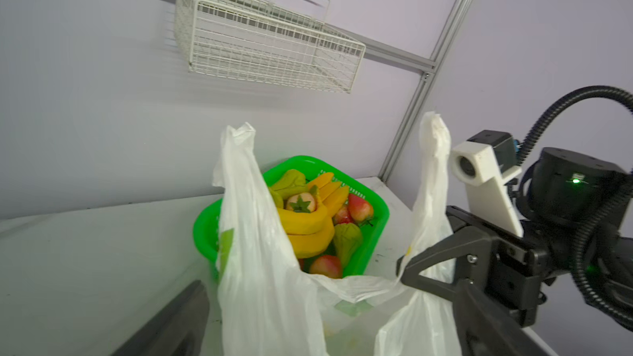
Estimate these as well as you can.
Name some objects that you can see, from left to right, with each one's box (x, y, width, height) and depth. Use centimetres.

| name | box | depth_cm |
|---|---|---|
| green plastic basket | [193, 156, 196, 125] | 41.1 |
| yellow banana | [277, 200, 51, 36] | 46.8 |
| yellow banana | [288, 217, 47, 42] | 47.8 |
| red apple | [309, 255, 34, 24] | 48.4 |
| yellow banana | [322, 185, 28, 32] | 61.0 |
| red apple | [348, 194, 26, 30] | 61.2 |

